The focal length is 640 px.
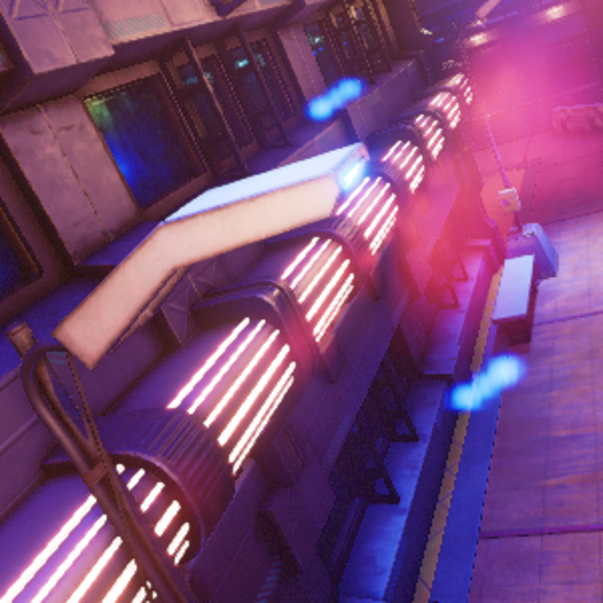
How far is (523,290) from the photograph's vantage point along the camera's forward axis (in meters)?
12.1

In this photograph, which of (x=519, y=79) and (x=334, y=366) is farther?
(x=519, y=79)

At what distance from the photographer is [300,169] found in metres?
2.11

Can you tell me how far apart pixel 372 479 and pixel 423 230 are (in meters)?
4.40

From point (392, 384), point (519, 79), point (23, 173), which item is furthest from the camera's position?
point (519, 79)

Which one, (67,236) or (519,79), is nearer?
(67,236)

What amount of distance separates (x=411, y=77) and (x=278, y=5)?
5.05 meters

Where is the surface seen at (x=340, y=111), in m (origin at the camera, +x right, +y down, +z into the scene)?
(0.60, -2.78, 9.08)

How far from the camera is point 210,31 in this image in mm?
7044

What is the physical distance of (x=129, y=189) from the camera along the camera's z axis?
613 cm

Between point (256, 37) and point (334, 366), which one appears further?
point (256, 37)

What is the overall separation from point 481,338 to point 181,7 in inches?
345

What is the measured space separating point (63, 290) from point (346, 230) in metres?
2.67

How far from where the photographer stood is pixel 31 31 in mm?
4615

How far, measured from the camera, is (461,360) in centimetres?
1119

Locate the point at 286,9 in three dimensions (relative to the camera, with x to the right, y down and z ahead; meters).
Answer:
(-0.18, -4.04, 8.55)

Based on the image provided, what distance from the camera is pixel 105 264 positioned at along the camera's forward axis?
5.25 meters

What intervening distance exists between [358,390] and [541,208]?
11.6 m

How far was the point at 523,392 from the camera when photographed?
1063cm

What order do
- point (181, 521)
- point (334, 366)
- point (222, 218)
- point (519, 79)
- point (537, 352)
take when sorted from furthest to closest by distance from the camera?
point (519, 79) → point (537, 352) → point (334, 366) → point (181, 521) → point (222, 218)

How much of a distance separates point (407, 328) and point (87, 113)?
6.51 m

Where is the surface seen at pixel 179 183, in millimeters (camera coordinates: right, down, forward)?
(-1223, -1265, 6903)

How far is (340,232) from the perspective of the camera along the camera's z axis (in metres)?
6.46
